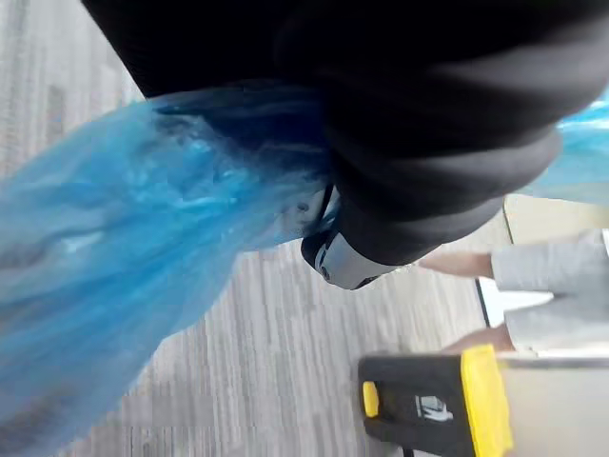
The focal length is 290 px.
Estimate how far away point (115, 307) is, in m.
0.09
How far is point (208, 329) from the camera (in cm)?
71.3
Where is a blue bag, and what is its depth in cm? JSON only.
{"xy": [127, 224], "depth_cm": 7.5}
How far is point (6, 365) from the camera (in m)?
0.09
